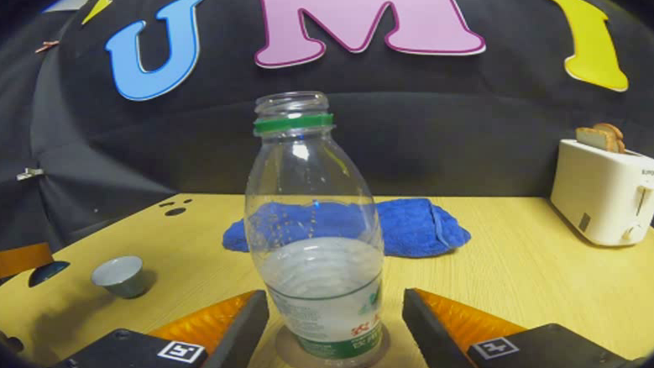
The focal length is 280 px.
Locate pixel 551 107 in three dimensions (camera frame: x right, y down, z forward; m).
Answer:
(0.389, -0.160, 0.326)

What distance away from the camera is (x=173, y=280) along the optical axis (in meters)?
0.29

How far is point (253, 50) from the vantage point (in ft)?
1.30

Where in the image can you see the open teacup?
(121, 276)

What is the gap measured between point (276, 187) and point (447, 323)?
0.10 m

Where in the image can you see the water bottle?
[314, 243]

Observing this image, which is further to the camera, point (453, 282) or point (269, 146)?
point (453, 282)

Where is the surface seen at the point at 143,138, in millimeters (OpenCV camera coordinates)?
(-455, -136, 545)

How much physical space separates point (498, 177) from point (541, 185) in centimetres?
10.8

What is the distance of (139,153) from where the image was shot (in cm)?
57.6

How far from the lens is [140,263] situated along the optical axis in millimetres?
268

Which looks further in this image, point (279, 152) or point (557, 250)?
point (557, 250)

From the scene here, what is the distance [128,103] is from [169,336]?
0.66m

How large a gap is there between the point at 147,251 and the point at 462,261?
48.5cm

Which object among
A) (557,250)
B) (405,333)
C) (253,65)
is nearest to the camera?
(405,333)

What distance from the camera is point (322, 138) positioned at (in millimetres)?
110

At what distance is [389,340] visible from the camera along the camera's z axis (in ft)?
0.61

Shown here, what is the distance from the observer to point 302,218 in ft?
0.35

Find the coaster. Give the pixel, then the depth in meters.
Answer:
(331, 360), 0.147 meters

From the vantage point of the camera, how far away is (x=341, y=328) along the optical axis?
12.4 cm
